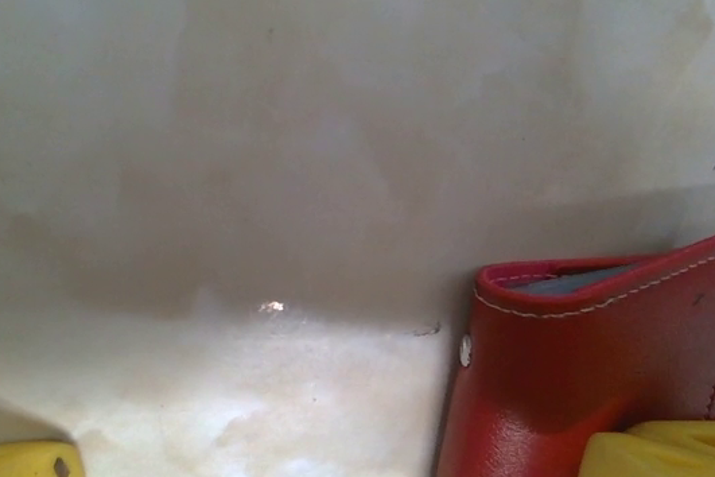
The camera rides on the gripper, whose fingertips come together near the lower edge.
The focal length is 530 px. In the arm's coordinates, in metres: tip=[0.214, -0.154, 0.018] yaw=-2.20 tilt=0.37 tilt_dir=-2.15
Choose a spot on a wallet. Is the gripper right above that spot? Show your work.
Wallet: pixel (589, 346)
Where the gripper would land: (302, 416)
Error right in the picture ≈ 0.045 m
Error up in the picture ≈ 0.019 m
Picture right, in the arm's axes = (cos(yaw), sin(yaw)) = (cos(-2.20), sin(-2.20)) = (-0.589, -0.808)
Picture up, in the arm's axes = (-sin(yaw), cos(yaw)) = (0.808, -0.589)
Move = error right × picture right + error up × picture up = 0.045 × (-0.589, -0.808) + 0.019 × (0.808, -0.589) = (-0.011, -0.048) m
Target = tip + move = (0.214, -0.154) + (-0.011, -0.048) = (0.203, -0.202) m
Length of the move = √((-0.011)² + (-0.048)²) = 0.049 m
Lined up (within 0.02 m)? 0.049 ≥ 0.02, so no
